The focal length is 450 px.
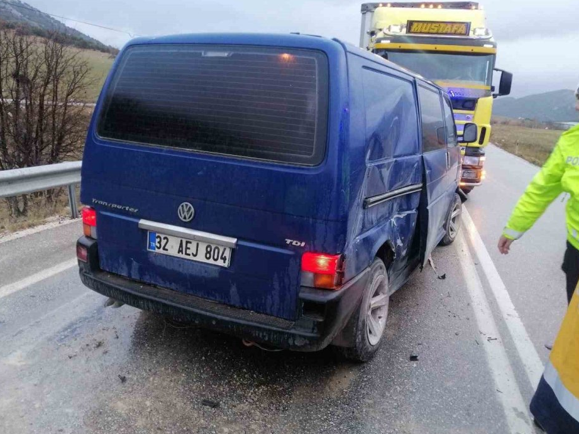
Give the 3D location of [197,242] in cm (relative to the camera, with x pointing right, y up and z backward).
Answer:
(-55, -15, -272)

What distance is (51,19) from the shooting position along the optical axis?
760 inches

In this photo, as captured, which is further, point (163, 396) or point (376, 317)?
point (376, 317)

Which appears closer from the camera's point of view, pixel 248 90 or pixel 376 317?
pixel 248 90

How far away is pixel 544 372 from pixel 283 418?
1402 mm

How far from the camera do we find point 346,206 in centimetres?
246

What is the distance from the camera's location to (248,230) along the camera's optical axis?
102 inches

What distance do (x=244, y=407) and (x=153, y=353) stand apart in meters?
0.85

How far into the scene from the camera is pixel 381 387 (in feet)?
9.84

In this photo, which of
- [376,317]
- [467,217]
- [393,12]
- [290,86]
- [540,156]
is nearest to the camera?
[290,86]

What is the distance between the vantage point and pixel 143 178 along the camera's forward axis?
281cm

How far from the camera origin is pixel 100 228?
9.93 feet

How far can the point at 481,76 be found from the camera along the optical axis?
9170 mm

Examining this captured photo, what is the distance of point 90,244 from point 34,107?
1118 cm

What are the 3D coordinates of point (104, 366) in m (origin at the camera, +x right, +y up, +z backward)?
(-1.21, -0.98, -2.96)

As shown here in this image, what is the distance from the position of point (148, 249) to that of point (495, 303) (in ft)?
11.4

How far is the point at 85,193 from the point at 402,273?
8.68 ft

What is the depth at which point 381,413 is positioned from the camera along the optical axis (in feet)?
8.99

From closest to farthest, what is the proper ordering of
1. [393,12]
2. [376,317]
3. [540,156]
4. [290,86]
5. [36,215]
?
[290,86]
[376,317]
[36,215]
[393,12]
[540,156]

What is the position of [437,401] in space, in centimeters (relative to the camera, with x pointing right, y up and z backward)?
(95, -118, -290)

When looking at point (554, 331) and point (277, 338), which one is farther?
point (554, 331)

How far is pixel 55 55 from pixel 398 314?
11698 millimetres

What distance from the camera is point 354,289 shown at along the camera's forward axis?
2735 millimetres
